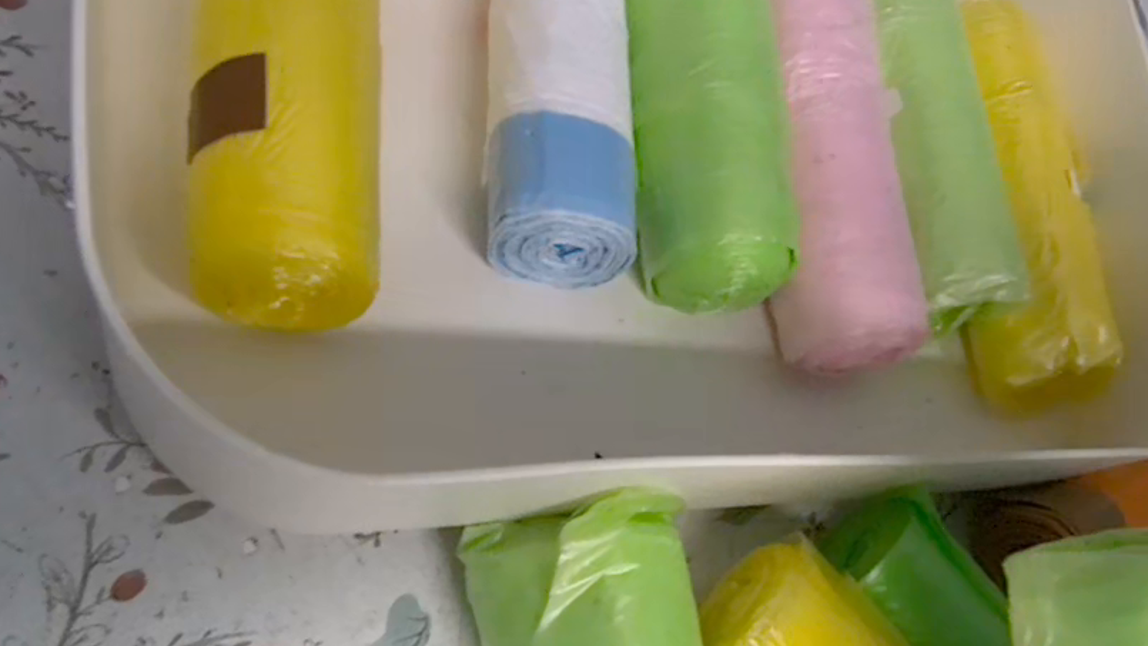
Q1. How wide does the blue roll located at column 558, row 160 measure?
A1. 4.0 centimeters

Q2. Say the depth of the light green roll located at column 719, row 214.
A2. 28.0 centimeters

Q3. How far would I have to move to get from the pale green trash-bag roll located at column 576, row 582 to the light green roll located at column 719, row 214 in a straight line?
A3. 11.1 centimeters

